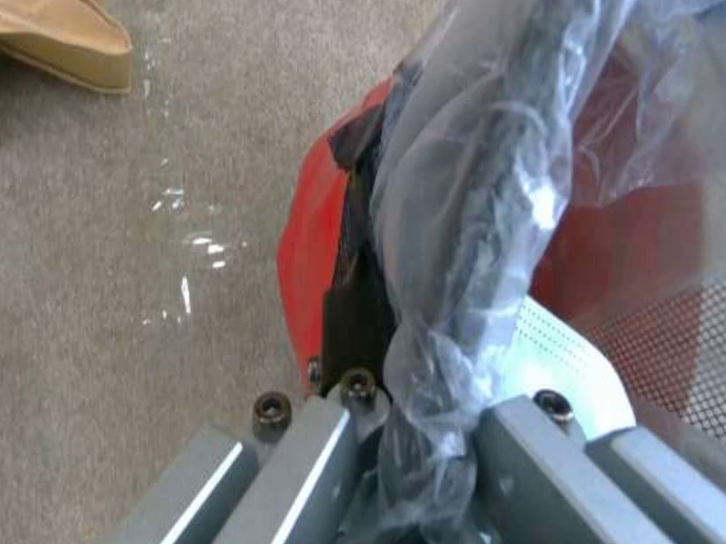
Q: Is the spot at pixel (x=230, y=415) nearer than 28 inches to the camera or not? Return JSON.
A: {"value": true}
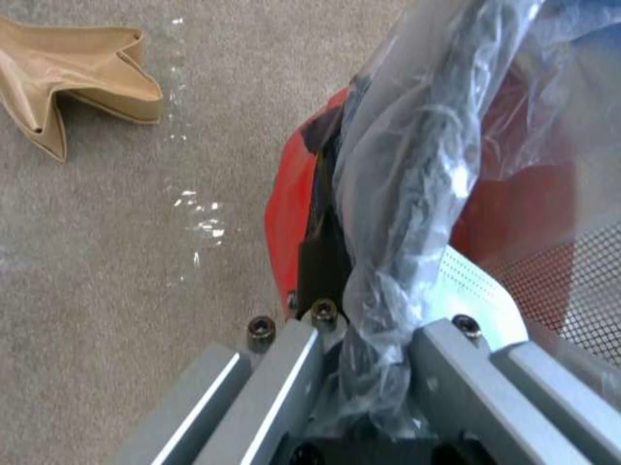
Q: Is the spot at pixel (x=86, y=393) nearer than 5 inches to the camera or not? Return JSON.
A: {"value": false}
